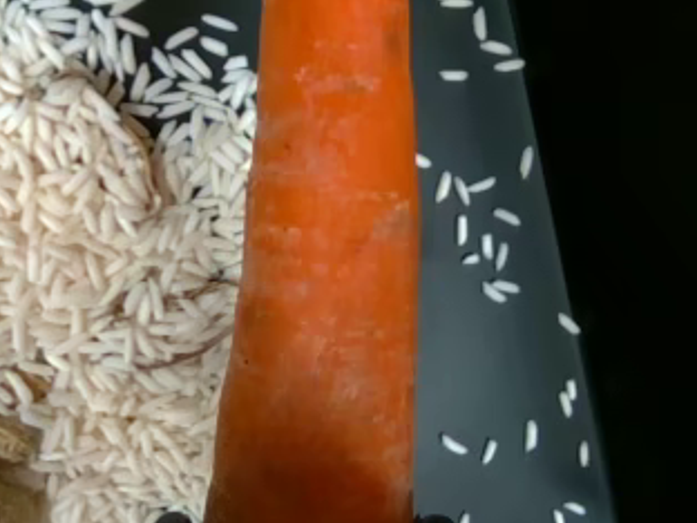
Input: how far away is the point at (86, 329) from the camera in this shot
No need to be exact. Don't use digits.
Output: one hundred twenty-two millimetres
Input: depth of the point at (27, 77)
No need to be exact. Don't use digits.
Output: one hundred eighteen millimetres
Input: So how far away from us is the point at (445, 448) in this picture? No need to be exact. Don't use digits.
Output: one hundred fifty-six millimetres
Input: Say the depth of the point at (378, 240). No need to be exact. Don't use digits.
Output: eighty-nine millimetres
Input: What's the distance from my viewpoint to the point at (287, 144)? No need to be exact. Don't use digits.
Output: ninety-two millimetres
